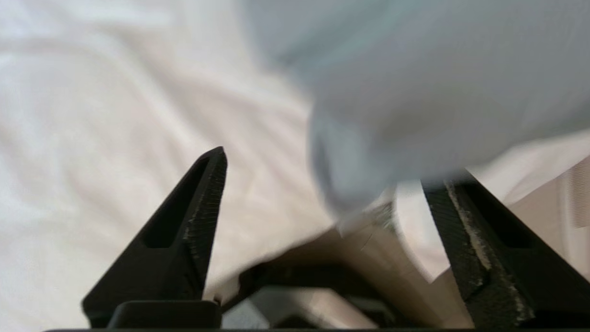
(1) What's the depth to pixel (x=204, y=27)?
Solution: around 30.5 cm
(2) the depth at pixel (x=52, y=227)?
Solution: around 35.4 cm
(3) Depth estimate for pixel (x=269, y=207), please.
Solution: around 33.7 cm
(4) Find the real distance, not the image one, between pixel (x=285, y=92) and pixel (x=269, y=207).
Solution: around 12.3 cm
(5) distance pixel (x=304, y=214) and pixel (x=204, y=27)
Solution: around 21.5 cm
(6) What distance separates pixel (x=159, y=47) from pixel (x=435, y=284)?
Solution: around 39.5 cm
